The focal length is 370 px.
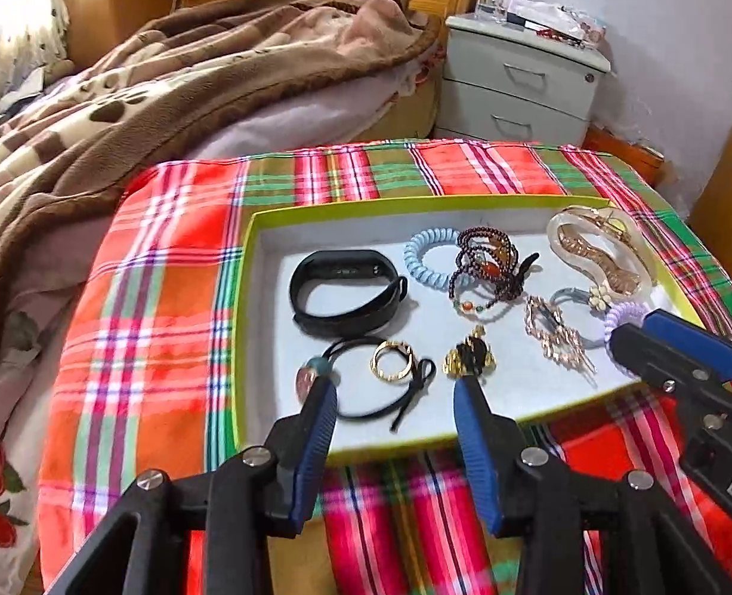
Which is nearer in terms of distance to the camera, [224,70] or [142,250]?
[142,250]

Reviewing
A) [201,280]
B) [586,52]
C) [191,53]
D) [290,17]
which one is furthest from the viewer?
[290,17]

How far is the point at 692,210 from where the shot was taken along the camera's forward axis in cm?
96.6

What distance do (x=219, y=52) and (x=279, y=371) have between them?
91.5 centimetres

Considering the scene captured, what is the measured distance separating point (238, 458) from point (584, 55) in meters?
0.926

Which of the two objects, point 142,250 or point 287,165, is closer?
point 142,250

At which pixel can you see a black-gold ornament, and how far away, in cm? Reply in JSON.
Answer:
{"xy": [470, 359], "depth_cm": 17.5}

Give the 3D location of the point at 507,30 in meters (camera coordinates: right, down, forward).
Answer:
(0.307, -0.607, 0.622)

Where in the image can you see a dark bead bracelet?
[482, 270]

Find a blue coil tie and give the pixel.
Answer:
(429, 258)

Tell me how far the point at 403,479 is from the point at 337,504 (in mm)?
31

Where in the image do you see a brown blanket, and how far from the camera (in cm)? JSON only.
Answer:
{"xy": [130, 120], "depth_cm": 35.6}

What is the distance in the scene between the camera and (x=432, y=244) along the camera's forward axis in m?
0.244

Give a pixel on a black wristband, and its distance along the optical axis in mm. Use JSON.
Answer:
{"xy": [345, 293], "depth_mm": 216}

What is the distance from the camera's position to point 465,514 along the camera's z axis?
137 millimetres

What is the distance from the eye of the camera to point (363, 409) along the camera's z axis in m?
0.170

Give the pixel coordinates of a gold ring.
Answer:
(391, 362)

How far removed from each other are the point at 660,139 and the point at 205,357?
1439 mm

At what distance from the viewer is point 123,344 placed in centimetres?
18.7

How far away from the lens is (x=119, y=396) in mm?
167

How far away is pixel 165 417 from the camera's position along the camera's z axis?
6.37 inches

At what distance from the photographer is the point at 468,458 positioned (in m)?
0.093

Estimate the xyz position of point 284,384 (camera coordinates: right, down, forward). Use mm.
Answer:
(-41, 43, 178)
